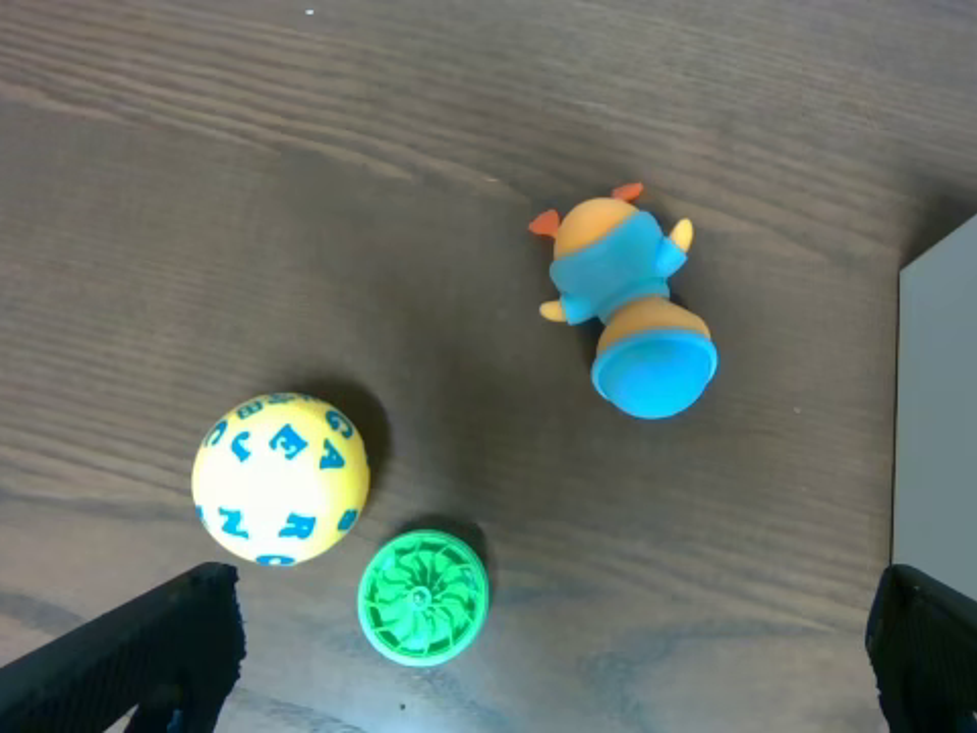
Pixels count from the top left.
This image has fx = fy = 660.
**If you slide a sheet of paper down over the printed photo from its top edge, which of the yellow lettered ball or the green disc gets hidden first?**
the yellow lettered ball

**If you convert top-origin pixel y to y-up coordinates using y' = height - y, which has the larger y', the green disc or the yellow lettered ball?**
the yellow lettered ball

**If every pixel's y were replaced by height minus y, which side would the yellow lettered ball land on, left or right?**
left

